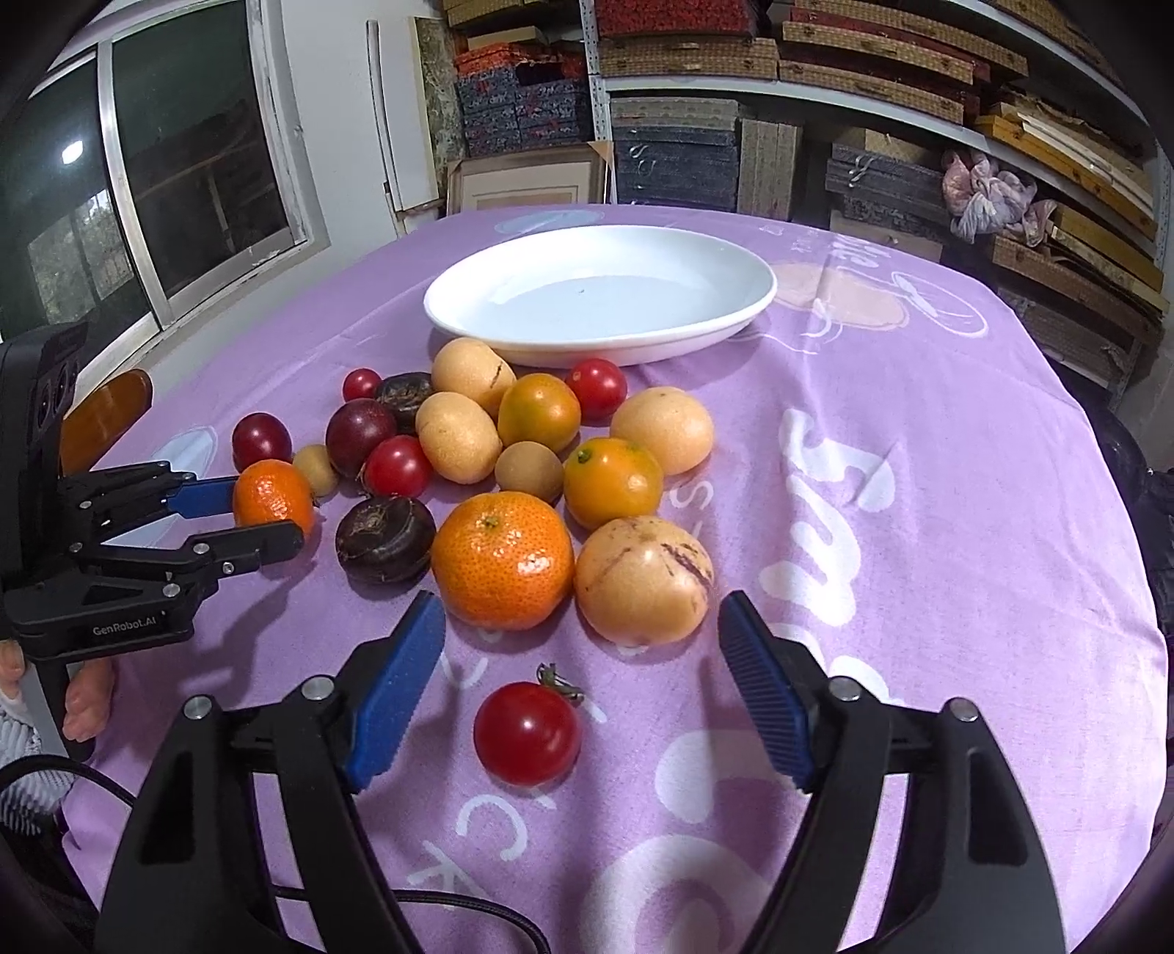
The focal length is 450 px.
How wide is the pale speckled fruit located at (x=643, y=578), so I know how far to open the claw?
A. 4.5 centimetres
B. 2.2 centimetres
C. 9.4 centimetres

A

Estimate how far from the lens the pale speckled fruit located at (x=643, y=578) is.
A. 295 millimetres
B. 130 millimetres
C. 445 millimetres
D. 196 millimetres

B

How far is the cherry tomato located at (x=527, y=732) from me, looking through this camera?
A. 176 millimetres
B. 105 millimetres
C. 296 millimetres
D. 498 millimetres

B

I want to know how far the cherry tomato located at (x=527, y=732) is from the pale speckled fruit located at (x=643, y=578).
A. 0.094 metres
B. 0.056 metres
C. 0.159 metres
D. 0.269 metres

B

